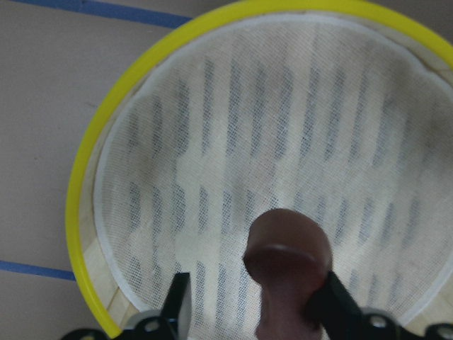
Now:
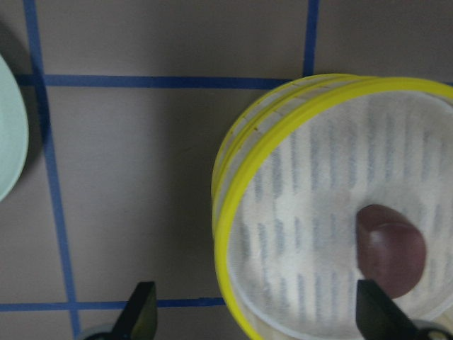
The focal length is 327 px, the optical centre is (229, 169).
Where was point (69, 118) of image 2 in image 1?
out of view
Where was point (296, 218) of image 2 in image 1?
[202, 187]
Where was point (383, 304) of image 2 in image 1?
on the gripper
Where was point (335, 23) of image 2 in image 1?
out of view
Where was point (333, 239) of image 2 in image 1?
[248, 225]
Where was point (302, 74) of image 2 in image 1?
hidden
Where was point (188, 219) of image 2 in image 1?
hidden
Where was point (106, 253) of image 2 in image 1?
[4, 203]
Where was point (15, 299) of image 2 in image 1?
out of view
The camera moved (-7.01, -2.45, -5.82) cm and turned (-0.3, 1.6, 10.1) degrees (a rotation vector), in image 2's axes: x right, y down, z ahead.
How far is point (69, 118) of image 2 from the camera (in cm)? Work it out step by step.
Match in image 1: out of view, so can't triangulate
Estimated depth ≈ 30.0 cm
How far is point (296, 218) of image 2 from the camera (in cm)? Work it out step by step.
Match in image 1: (202, 187)
Lens distortion: small
Without the rotation = (202, 187) rotated by (0.3, -1.6, -10.1) degrees = (196, 191)
Disparity in x = 196 - 296 = -100 px
Pixels from centre = 196 - 229 = -33 px
Depth = (focal length * move right - pixels from centre * move ahead) / disparity = (327 * (-7.01) - (-33) * (-5.82)) / (-100) = (-2292.27 - 192.06) / (-100) = -2484.33 / (-100) = 24.8 cm
